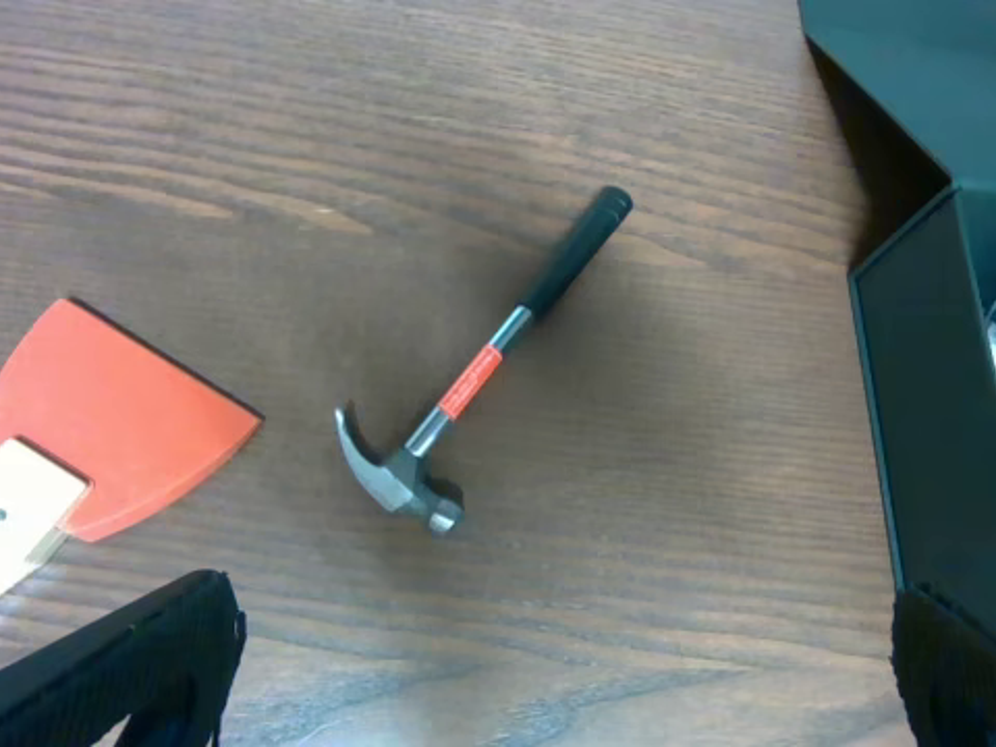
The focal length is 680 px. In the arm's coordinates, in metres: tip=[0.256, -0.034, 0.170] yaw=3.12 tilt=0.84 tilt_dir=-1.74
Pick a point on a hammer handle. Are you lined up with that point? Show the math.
Hammer handle: at (613, 204)
Where the gripper would land if lowered straight down: (490, 625)
Error right in the picture ≈ 0.049 m
Error up in the picture ≈ 0.192 m
Picture right, in the arm's axes = (cos(yaw), sin(yaw)) = (cos(3.12), sin(3.12)) = (-1.000, 0.022)
Picture up, in the arm's axes = (-sin(yaw), cos(yaw)) = (-0.022, -1.000)
Move = error right * picture right + error up * picture up = 0.049 * (-1.000, 0.022) + 0.192 * (-0.022, -1.000) = (-0.053, -0.191) m
Goal = tip + move = (0.256, -0.034) + (-0.053, -0.191) = (0.203, -0.225) m
Distance to move = sqrt((-0.053)^2 + (-0.191)^2) = 0.198 m
Lined up (within 0.02 m)? 0.198 >= 0.02, so no
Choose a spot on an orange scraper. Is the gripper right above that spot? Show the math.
Orange scraper: at (104, 432)
Where the gripper would land if lowered straight down: (490, 625)
Error right in the picture ≈ -0.150 m
Error up in the picture ≈ 0.067 m
Picture right, in the arm's axes = (cos(yaw), sin(yaw)) = (cos(3.12), sin(3.12)) = (-1.000, 0.022)
Picture up, in the arm's axes = (-sin(yaw), cos(yaw)) = (-0.022, -1.000)
Move = error right * picture right + error up * picture up = -0.150 * (-1.000, 0.022) + 0.067 * (-0.022, -1.000) = (0.149, -0.070) m
Goal = tip + move = (0.256, -0.034) + (0.149, -0.070) = (0.405, -0.104) m
Distance to move = sqrt(0.149^2 + (-0.070)^2) = 0.165 m
Lined up (within 0.02 m)? 0.165 >= 0.02, so no
